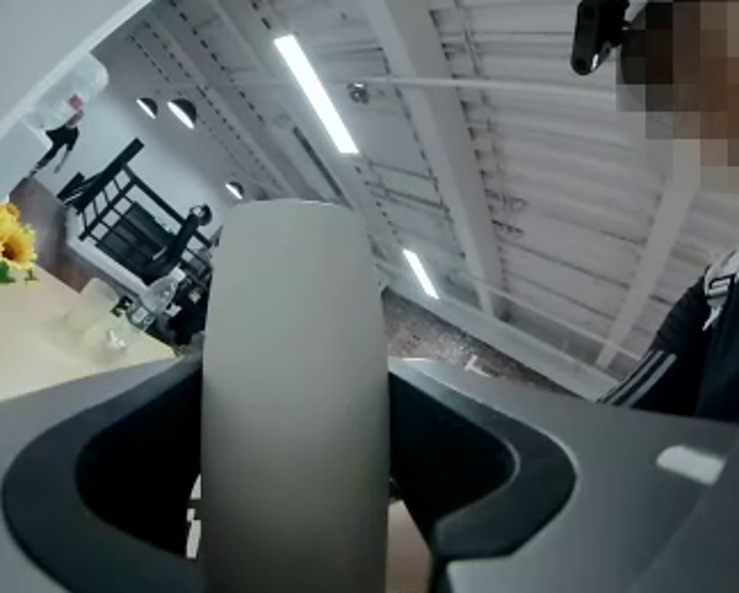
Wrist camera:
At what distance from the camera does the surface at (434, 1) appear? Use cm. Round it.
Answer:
The depth is 166 centimeters.
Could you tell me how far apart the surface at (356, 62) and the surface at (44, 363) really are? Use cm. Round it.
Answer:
My estimate is 305 centimeters.
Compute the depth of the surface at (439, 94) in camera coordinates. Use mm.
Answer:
Approximately 2181 millimeters.
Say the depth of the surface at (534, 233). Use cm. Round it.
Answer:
Roughly 328 centimeters.
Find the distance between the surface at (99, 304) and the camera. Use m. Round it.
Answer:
Somewhere near 0.59 meters.
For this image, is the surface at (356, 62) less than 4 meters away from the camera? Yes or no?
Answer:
Yes
